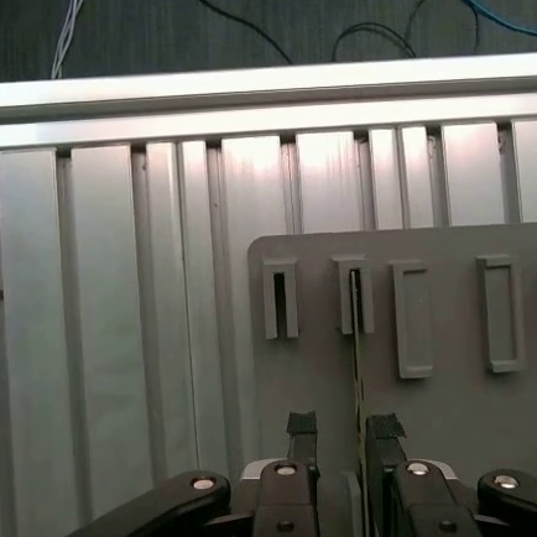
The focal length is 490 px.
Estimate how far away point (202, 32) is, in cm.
111.0
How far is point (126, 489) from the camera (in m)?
0.25
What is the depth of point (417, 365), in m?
0.25
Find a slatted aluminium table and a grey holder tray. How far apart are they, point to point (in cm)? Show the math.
Slatted aluminium table: pixel (103, 314), depth: about 25.8 cm
Grey holder tray: pixel (536, 426), depth: about 25.6 cm
Offset across the image: about 23.6 cm
Depth offset = 25.8 - 25.6 = 0.2 cm
Straight-line distance = sqrt(offset across the image^2 + depth offset^2) = sqrt(23.6^2 + 0.2^2) = 23.6 cm
